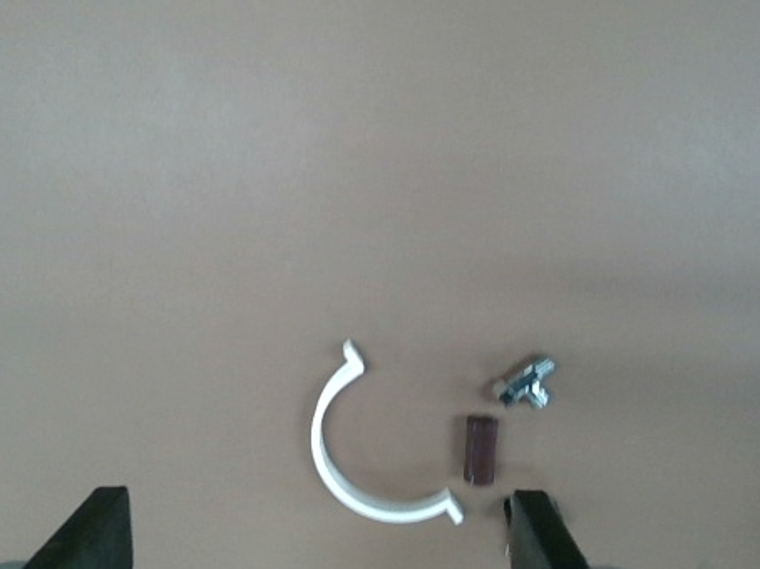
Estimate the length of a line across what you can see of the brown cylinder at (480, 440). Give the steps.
Physical span ≈ 6.4 cm
Endpoints: (479, 484), (481, 416)
Apparent span = √((481 − 479)² + (484 − 416)²) = 68 px
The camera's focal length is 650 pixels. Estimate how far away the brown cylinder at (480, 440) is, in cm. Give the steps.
Depth = focal length × physical span ÷ apparent span = 650 × 6.4 ÷ 68 = 61.2 cm
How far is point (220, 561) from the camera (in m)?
0.653
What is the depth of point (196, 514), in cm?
64.7
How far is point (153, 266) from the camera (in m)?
0.615
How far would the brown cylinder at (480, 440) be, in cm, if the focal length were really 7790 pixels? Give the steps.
Depth = focal length × physical span ÷ apparent span = 7790 × 6.4 ÷ 68 = 733.2 cm
